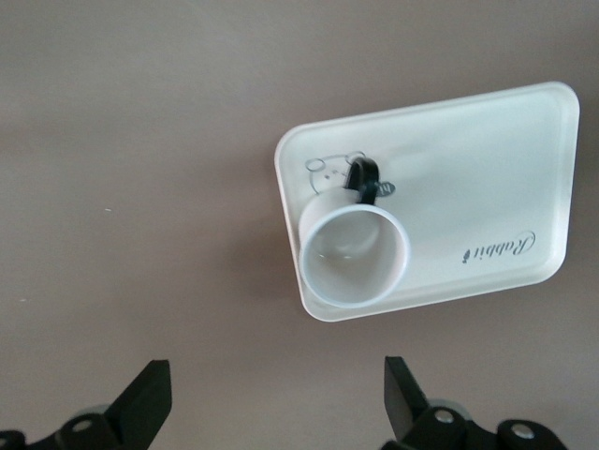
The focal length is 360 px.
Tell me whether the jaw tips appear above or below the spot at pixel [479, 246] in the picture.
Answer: below
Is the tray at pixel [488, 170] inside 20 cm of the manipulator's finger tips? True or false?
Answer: false
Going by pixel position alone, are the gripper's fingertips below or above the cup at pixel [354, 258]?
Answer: below
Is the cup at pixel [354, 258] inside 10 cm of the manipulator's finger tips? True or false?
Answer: false
